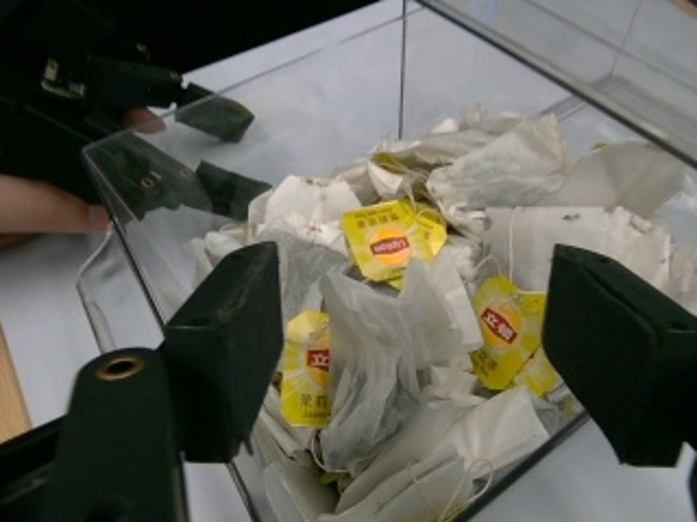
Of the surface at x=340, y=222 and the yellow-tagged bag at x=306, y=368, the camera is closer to the yellow-tagged bag at x=306, y=368.
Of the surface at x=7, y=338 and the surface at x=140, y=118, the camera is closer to the surface at x=7, y=338.
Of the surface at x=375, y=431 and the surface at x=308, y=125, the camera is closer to the surface at x=375, y=431.
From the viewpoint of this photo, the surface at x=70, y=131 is 8 inches away.
